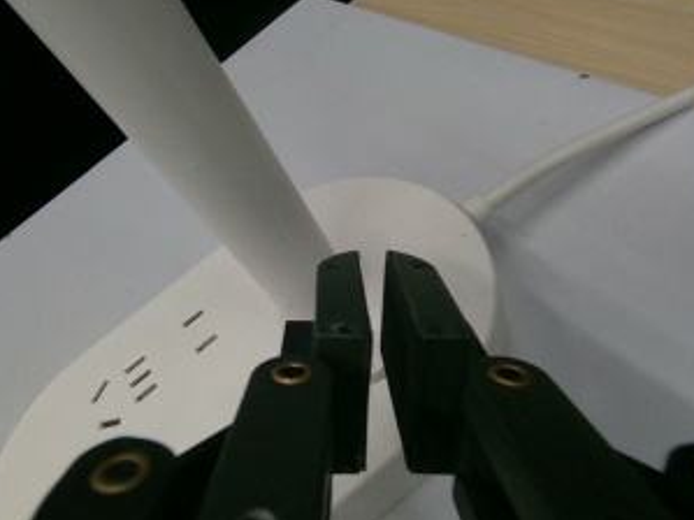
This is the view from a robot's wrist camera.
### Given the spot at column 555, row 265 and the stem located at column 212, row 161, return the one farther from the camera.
the spot at column 555, row 265

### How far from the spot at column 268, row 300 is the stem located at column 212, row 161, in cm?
7.3 cm

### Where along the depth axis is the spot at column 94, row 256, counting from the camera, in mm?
258 mm

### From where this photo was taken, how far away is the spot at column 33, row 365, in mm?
226 mm

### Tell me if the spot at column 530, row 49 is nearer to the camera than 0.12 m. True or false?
false

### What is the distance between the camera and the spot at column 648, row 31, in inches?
9.8 in

